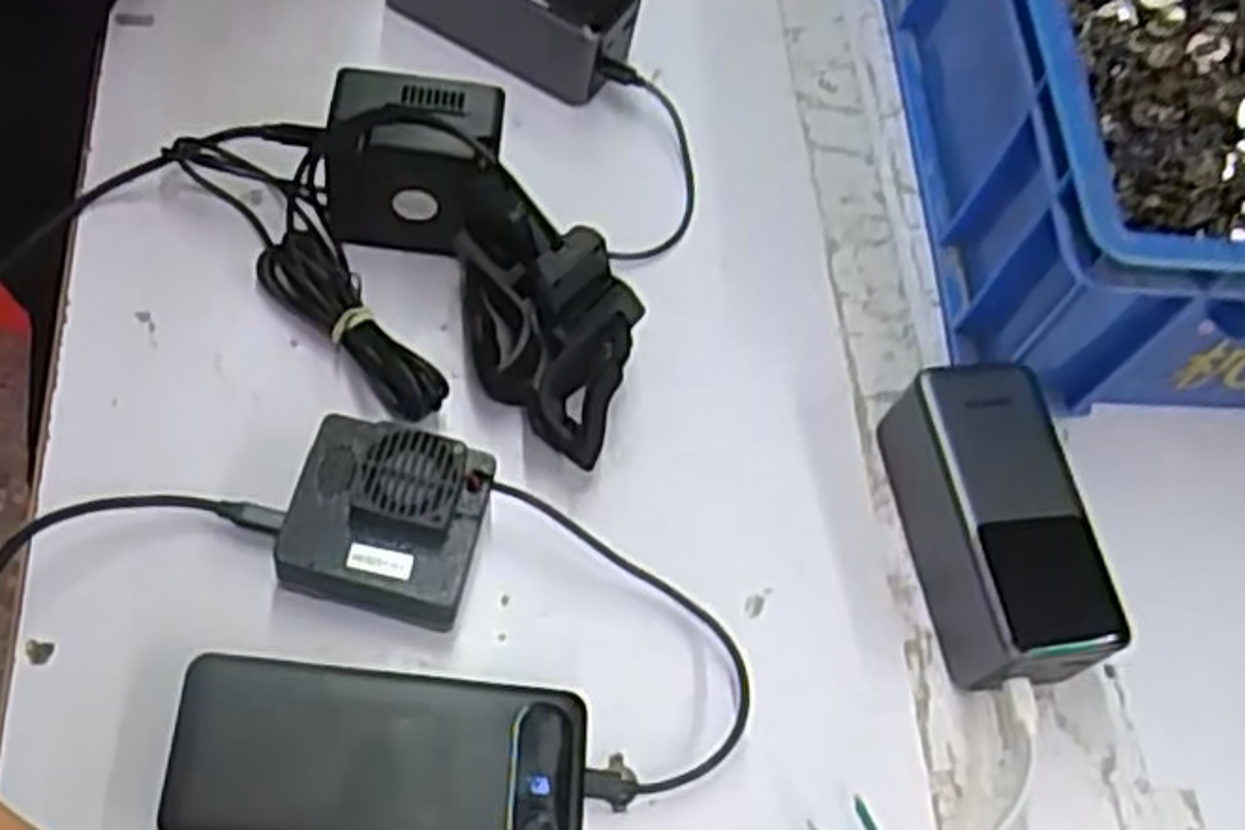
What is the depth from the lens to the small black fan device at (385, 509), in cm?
49.3
